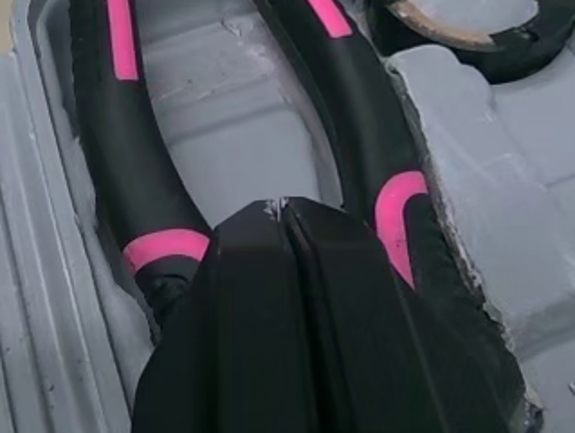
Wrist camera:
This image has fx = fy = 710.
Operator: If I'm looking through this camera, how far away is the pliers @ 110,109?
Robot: The pliers @ 110,109 sits about 114 mm away.
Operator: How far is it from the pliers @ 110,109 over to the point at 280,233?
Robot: Just about 43 mm.
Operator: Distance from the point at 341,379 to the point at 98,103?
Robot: My estimate is 72 mm.
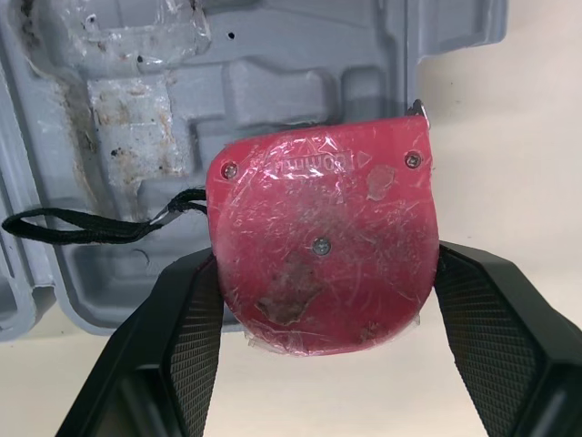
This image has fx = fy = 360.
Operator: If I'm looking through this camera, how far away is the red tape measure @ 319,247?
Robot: The red tape measure @ 319,247 sits about 88 mm away.
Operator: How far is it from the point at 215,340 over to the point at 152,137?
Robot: Just about 69 mm.
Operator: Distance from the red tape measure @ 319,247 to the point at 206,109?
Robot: My estimate is 59 mm.
